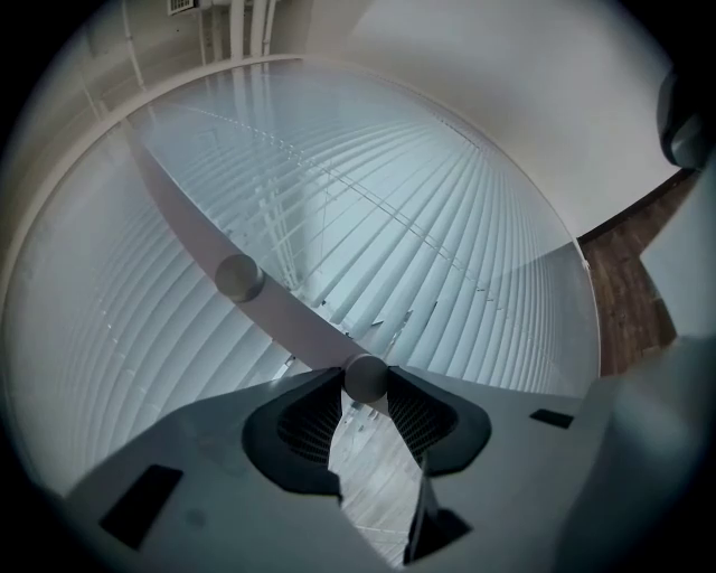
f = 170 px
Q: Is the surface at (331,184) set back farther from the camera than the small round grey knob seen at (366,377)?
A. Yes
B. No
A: A. Yes
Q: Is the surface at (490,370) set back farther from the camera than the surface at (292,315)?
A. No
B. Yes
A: B. Yes
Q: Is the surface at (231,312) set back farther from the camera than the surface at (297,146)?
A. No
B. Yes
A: A. No
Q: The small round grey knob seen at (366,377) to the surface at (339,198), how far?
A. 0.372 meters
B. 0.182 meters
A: B. 0.182 meters
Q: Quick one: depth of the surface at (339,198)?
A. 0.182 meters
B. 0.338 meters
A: A. 0.182 meters
